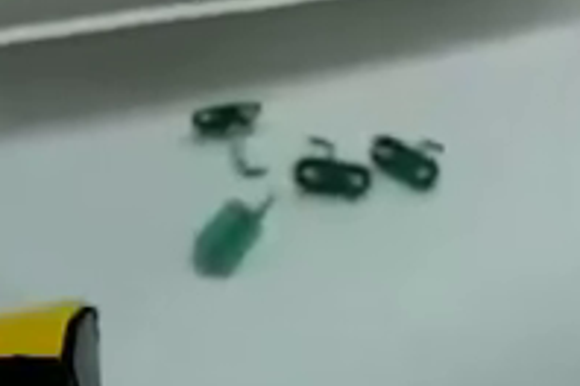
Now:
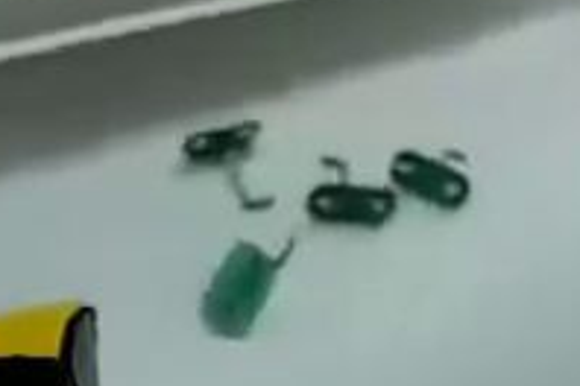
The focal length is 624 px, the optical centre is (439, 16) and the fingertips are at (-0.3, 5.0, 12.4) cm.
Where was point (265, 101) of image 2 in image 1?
[271, 88]
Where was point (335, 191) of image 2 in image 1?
[318, 164]
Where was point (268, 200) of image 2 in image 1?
[263, 169]
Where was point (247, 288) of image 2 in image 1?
[233, 236]
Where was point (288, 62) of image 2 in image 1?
[294, 57]
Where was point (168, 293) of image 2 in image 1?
[166, 246]
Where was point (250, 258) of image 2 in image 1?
[238, 213]
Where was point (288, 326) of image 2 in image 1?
[271, 279]
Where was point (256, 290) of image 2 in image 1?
[241, 239]
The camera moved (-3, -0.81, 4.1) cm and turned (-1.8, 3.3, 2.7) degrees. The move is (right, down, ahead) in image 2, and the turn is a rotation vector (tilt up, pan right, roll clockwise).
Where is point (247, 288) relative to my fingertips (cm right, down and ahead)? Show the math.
Match in image 1: (233, 236)
Lens distortion: too large to triangulate
Estimated depth ≈ 24.1 cm
Right of the camera ≈ -8.3 cm
Down from the camera ≈ 11.7 cm
Offset = (right, down, depth) − fingertips = (-8.3, 11.7, 24.1) − (-0.3, 5.0, 12.4) = (-8.0, 6.7, 11.7) cm
Would the fingertips close on that exact spot? no
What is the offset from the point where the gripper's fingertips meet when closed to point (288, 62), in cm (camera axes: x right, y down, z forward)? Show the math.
Match in image 1: (294, 57)
Lens distortion: small
With the camera's turn undone = (294, 57) rotated by (1.8, -3.3, -2.7) degrees = (258, 46)
Disparity in x = 258 − 288 = -30 px
Pixels from centre = 258 − 439 = -181 px
Depth = (focal length × move right − pixels from centre × move ahead) / disparity = (624 × (-3) − (-181) × 4.1) / (-30) = (-1872 − (-742.1)) / (-30) = -1129.9 / (-30) = 37.7 cm
Right of the camera ≈ -9.4 cm
Down from the camera ≈ 2.9 cm
Offset = (right, down, depth) − fingertips = (-9.4, 2.9, 37.7) − (-0.3, 5.0, 12.4) = (-9.1, -2.1, 25.3) cm
Would the fingertips close on that exact spot? no
